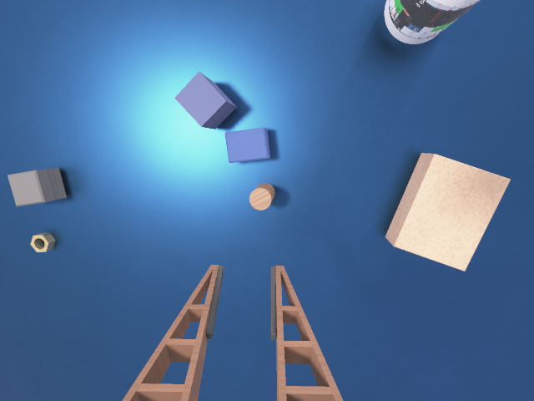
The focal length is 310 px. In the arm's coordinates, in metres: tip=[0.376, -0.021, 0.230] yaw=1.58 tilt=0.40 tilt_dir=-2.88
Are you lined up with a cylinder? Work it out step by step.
Cylinder: pixel (262, 196)
Where the gripper would land: (273, 208)
Error right in the picture ≈ -0.007 m
Error up in the picture ≈ 0.018 m
Picture right, in the arm's axes = (cos(yaw), sin(yaw)) = (cos(1.58), sin(1.58)) = (-0.009, 1.000)
Picture up, in the arm's axes = (-sin(yaw), cos(yaw)) = (-1.000, -0.009)
Move = error right × picture right + error up × picture up = -0.007 × (-0.009, 1.000) + 0.018 × (-1.000, -0.009) = (-0.018, -0.007) m
Goal = tip + move = (0.376, -0.021) + (-0.018, -0.007) = (0.358, -0.028) m
Distance to move = √((-0.018)² + (-0.007)²) = 0.019 m
Lined up (within 0.02 m)? 0.019 < 0.02, so yes
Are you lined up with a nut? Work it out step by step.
Nut: pixel (39, 244)
Where the gripper would land: (273, 208)
Error right in the picture ≈ -0.261 m
Error up in the picture ≈ -0.050 m
Picture right, in the arm's axes = (cos(yaw), sin(yaw)) = (cos(1.58), sin(1.58)) = (-0.009, 1.000)
Picture up, in the arm's axes = (-sin(yaw), cos(yaw)) = (-1.000, -0.009)
Move = error right × picture right + error up × picture up = -0.261 × (-0.009, 1.000) + (-0.050) × (-1.000, -0.009) = (0.052, -0.261) m
Goal = tip + move = (0.376, -0.021) + (0.052, -0.261) = (0.428, -0.282) m
Distance to move = √(0.052² + (-0.261)²) = 0.266 m
Lined up (within 0.02 m)? 0.266 ≥ 0.02, so no
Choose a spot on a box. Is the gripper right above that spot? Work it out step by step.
Box: pixel (445, 210)
Where the gripper would land: (273, 208)
Error right in the picture ≈ 0.152 m
Error up in the picture ≈ 0.010 m
Picture right, in the arm's axes = (cos(yaw), sin(yaw)) = (cos(1.58), sin(1.58)) = (-0.009, 1.000)
Picture up, in the arm's axes = (-sin(yaw), cos(yaw)) = (-1.000, -0.009)
Move = error right × picture right + error up × picture up = 0.152 × (-0.009, 1.000) + 0.010 × (-1.000, -0.009) = (-0.011, 0.152) m
Goal = tip + move = (0.376, -0.021) + (-0.011, 0.152) = (0.365, 0.131) m
Distance to move = √((-0.011)² + 0.152²) = 0.152 m
Lined up (within 0.02 m)? 0.152 ≥ 0.02, so no
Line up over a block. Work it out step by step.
Block: pixel (247, 144)
Where the gripper would land: (273, 208)
Error right in the picture ≈ -0.023 m
Error up in the picture ≈ 0.063 m
Picture right, in the arm's axes = (cos(yaw), sin(yaw)) = (cos(1.58), sin(1.58)) = (-0.009, 1.000)
Picture up, in the arm's axes = (-sin(yaw), cos(yaw)) = (-1.000, -0.009)
Move = error right × picture right + error up × picture up = -0.023 × (-0.009, 1.000) + 0.063 × (-1.000, -0.009) = (-0.063, -0.024) m
Goal = tip + move = (0.376, -0.021) + (-0.063, -0.024) = (0.313, -0.045) m
Distance to move = √((-0.063)² + (-0.024)²) = 0.067 m
Lined up before the move (within 0.02 m)? 0.067 ≥ 0.02, so no
